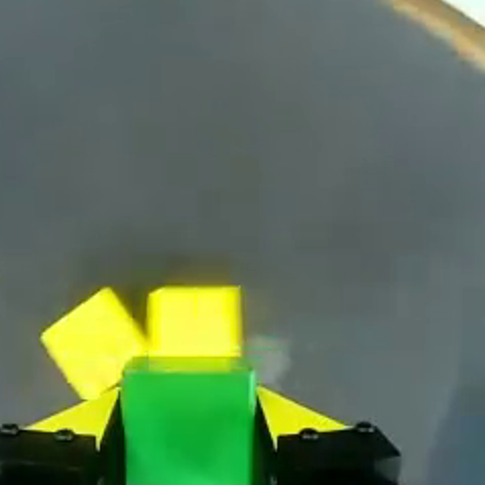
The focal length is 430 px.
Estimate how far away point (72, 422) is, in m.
0.092
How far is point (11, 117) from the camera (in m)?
0.185
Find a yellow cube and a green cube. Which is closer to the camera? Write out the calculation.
Yellow cube: pixel (196, 322), depth ≈ 14.5 cm
Green cube: pixel (186, 406), depth ≈ 10.3 cm
Comparison: 10.3 < 14.5
Closer to the camera: green cube
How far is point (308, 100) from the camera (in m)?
0.198
